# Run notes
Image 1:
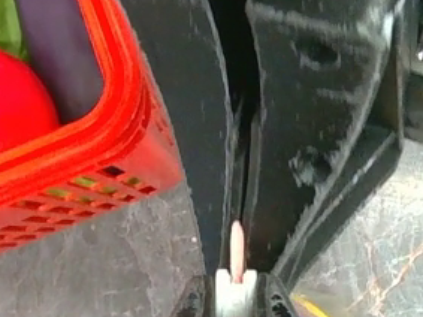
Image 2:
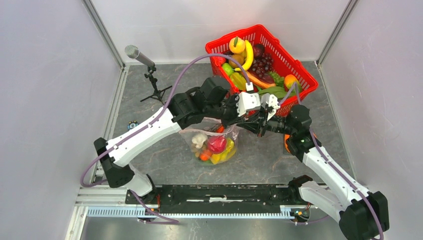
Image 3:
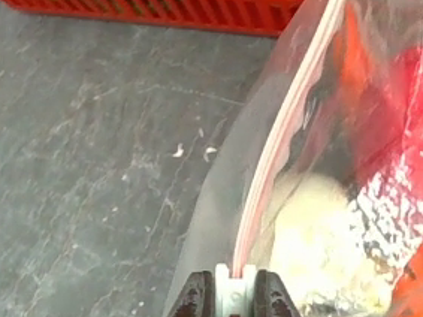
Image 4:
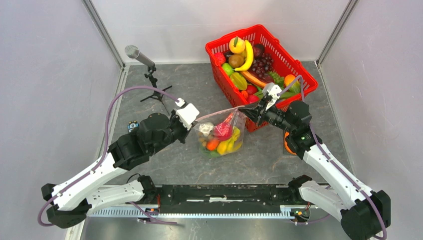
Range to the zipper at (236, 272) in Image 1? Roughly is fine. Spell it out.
Six inches
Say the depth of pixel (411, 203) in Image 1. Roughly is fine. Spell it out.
Seventeen inches
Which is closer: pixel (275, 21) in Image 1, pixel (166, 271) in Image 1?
Pixel (275, 21) in Image 1
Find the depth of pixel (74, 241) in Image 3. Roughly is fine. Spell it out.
Nineteen inches
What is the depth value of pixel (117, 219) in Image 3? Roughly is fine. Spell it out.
Nineteen inches
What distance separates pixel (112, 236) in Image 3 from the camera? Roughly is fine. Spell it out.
Nineteen inches
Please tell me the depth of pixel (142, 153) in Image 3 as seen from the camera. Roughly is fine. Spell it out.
Twenty inches
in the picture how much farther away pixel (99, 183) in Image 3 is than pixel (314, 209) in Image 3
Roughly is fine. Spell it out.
Twelve inches
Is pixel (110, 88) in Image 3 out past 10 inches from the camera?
Yes
